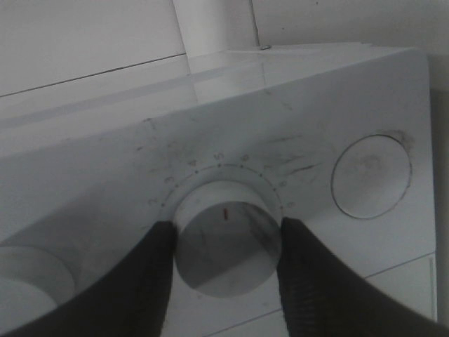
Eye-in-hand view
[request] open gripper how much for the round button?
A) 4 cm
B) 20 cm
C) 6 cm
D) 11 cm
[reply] A) 4 cm
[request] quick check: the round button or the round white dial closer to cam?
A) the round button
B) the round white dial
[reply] B) the round white dial
